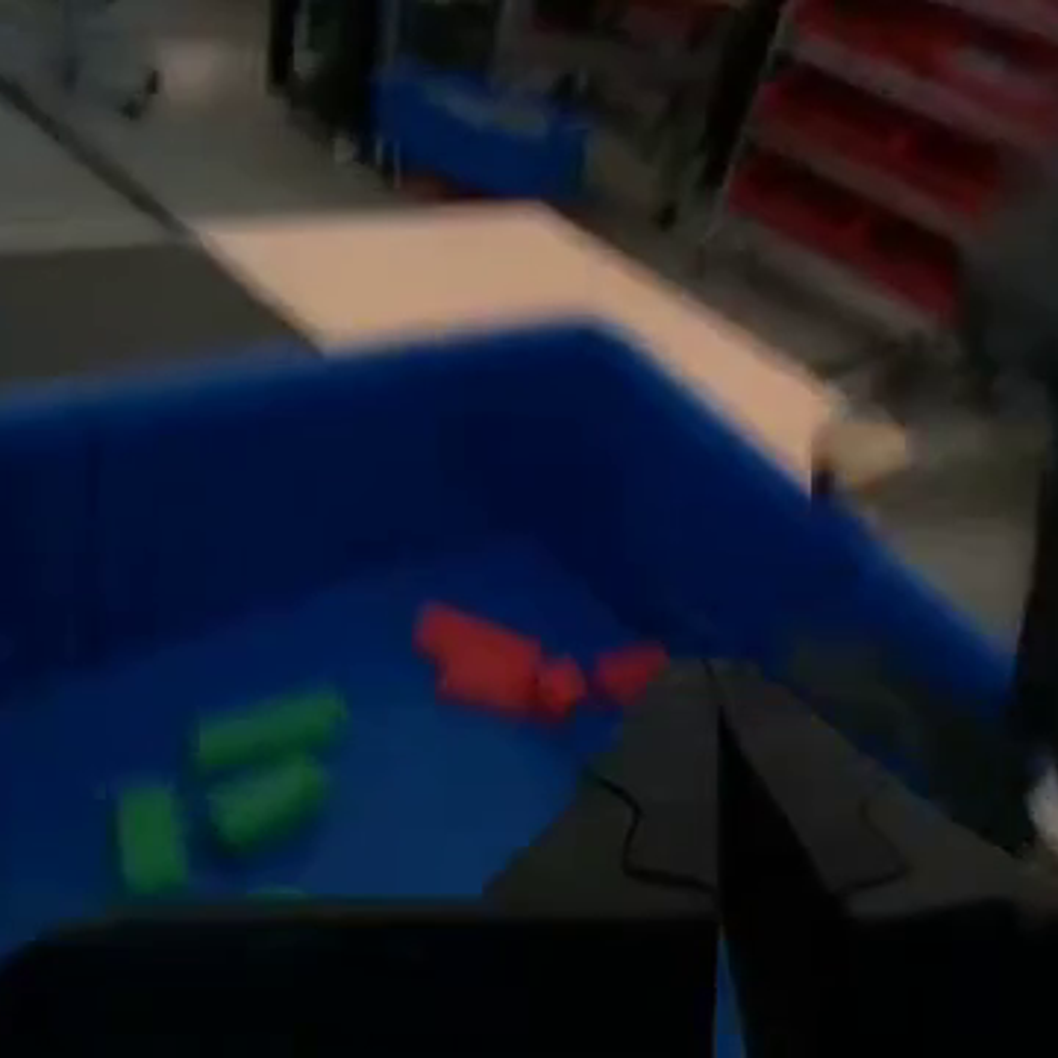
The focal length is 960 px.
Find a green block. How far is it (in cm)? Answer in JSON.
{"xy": [292, 724], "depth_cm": 57.7}
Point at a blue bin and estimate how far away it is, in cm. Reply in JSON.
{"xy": [489, 136], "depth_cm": 290.4}
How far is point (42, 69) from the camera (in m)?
3.55
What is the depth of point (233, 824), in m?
0.51
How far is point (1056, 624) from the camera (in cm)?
26.0
